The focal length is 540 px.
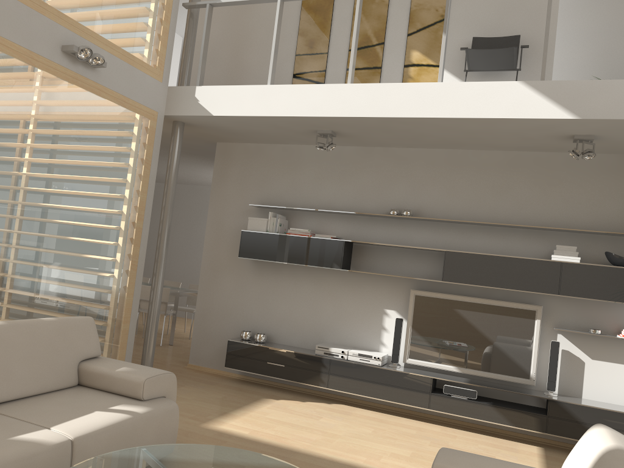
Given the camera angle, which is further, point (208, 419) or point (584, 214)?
point (584, 214)

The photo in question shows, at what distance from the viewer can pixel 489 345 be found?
5.11m

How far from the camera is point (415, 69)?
5.70 metres

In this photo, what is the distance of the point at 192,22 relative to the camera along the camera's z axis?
18.7ft

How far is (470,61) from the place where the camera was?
5.14 meters

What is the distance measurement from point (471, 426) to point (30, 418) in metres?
3.92

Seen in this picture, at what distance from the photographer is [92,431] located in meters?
2.76

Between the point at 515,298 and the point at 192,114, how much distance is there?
11.8ft

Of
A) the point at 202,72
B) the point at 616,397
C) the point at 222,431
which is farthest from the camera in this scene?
the point at 202,72

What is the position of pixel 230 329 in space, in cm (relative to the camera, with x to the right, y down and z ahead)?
(-94, 110, 621)

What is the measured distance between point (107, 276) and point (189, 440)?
1.78m

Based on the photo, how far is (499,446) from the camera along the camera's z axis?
15.3 ft

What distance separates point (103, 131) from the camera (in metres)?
4.73

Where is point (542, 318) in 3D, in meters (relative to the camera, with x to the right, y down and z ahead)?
(2.15, 0.79, 5.05)

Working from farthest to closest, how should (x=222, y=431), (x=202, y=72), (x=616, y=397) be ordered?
(x=202, y=72), (x=616, y=397), (x=222, y=431)

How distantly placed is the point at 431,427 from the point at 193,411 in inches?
86.0

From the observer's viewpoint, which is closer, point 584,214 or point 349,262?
point 584,214

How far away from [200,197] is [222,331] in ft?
17.3

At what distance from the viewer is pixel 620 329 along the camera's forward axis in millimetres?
4808

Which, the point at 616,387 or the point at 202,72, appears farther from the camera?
the point at 202,72

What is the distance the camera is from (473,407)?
4911 millimetres

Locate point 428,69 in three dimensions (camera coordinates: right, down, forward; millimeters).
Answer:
(1215, -1725, 5654)

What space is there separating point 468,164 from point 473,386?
7.16 ft
